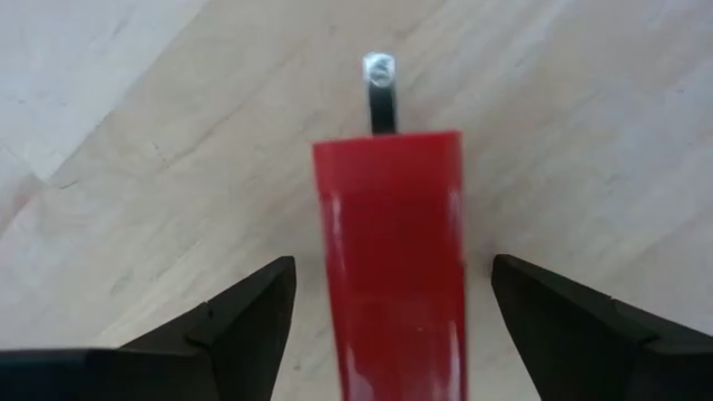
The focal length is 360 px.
1. Is the red plug block seen at (389,201) more than 5 centimeters off-axis relative to the gripper?
A) Yes
B) No
B
2. In which vertical direction, as seen in the image, should the gripper move to get farther from the metal prong seen at (379,94)?
A) up
B) down
B
